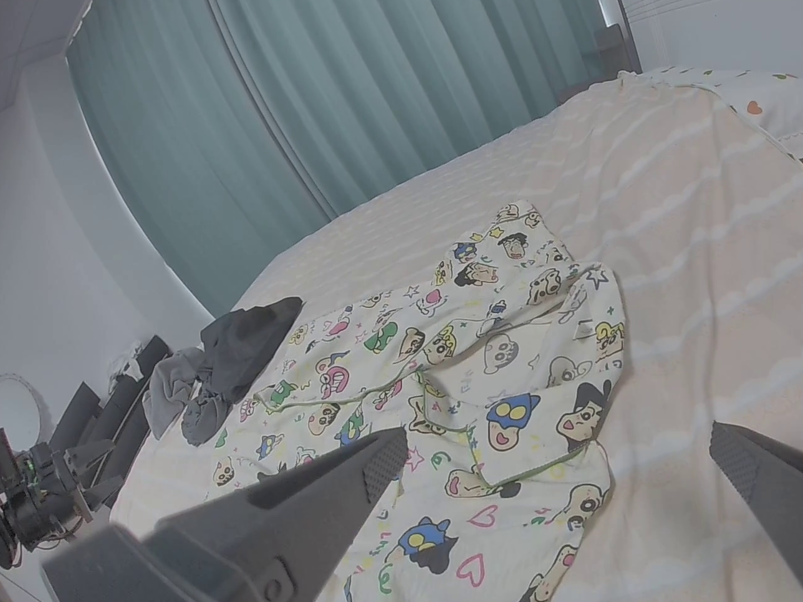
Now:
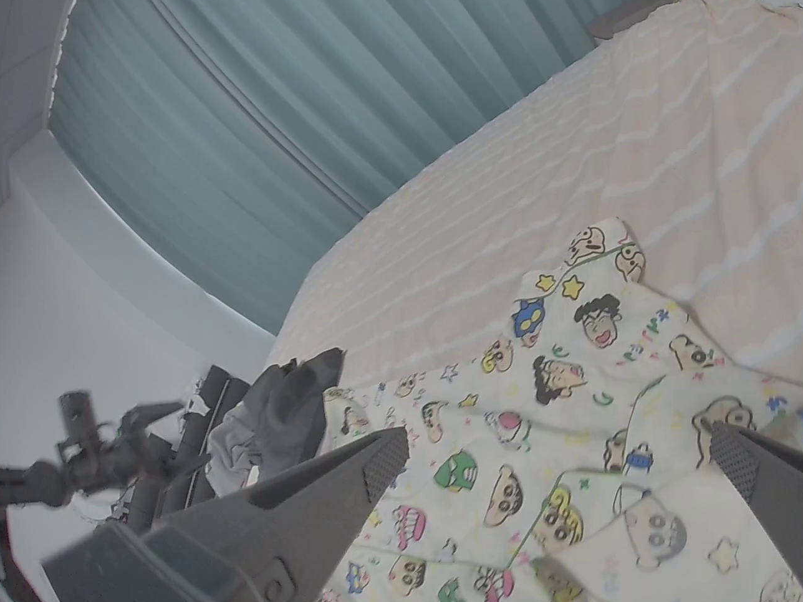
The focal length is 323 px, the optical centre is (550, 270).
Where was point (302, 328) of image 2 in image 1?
[263, 294]
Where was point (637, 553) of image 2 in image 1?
[486, 365]
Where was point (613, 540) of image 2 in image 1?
[472, 359]
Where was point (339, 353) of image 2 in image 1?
[299, 301]
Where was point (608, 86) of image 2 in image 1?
[548, 135]
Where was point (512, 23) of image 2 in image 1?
[495, 79]
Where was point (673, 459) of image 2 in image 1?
[514, 303]
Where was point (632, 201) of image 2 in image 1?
[535, 198]
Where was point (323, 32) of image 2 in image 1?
[337, 51]
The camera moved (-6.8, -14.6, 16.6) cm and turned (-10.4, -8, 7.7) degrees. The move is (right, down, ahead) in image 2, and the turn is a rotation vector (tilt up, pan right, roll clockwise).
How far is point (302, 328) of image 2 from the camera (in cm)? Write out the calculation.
In image 1: (263, 294)
Lens distortion: too large to triangulate
Depth ≈ 89.0 cm
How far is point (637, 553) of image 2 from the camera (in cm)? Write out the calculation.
In image 1: (486, 365)
Lens distortion: too large to triangulate
Depth ≈ 16.7 cm
